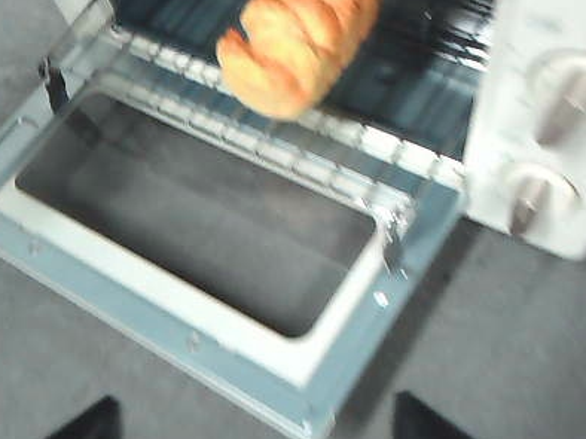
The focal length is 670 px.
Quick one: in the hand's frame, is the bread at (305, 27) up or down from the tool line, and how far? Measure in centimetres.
5.7 centimetres up.

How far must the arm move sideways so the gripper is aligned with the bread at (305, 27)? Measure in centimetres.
2.6 centimetres to the right.

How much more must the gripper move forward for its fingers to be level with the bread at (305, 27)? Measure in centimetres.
25.1 centimetres.

